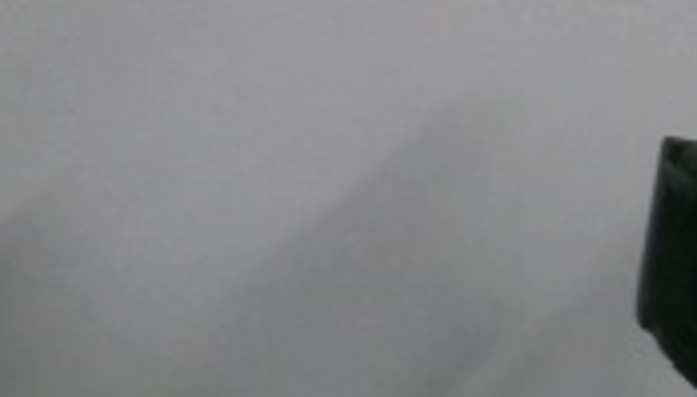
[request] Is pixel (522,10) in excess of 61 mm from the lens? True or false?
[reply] true
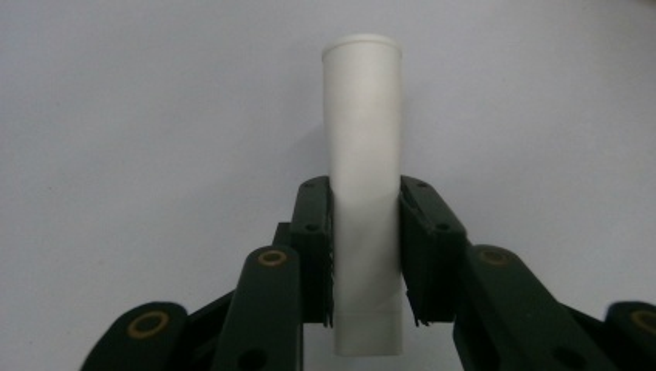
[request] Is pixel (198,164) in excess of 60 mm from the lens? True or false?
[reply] true
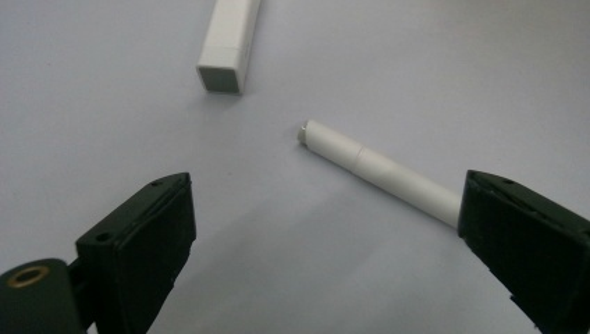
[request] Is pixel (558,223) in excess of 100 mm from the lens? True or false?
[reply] false
